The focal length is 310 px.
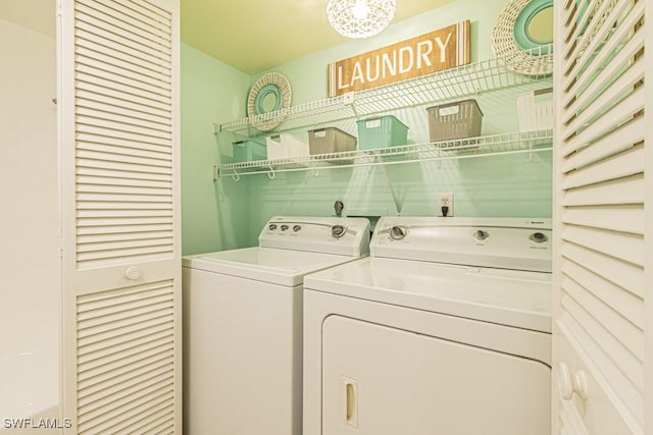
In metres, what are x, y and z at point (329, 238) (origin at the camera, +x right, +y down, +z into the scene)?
(0.02, 0.13, 1.81)

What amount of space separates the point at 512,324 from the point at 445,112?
3.46 feet

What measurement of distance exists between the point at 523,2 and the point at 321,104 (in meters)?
1.13

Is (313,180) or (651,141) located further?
(313,180)

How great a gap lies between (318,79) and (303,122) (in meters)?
0.32

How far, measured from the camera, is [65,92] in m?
1.17

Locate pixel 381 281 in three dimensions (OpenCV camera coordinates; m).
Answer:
(0.20, 0.24, 1.14)

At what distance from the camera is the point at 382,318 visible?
1.02 m

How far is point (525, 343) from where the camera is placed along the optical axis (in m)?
0.80

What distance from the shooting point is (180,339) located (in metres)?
1.57

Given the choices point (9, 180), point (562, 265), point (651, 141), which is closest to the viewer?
point (651, 141)

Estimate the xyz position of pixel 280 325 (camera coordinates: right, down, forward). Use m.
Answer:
(-0.19, 0.43, 1.23)

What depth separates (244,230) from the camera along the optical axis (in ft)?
8.38

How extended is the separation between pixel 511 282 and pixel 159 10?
6.35 ft

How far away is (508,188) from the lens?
1594mm

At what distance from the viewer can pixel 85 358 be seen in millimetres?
1261

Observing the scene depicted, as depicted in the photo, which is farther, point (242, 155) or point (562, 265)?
point (242, 155)

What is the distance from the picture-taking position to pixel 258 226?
2.53m

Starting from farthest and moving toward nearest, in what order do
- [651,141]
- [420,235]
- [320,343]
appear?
1. [420,235]
2. [320,343]
3. [651,141]

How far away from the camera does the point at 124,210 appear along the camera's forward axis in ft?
4.47

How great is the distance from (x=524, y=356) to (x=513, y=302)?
0.48ft

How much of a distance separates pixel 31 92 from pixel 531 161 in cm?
299

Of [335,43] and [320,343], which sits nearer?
[320,343]
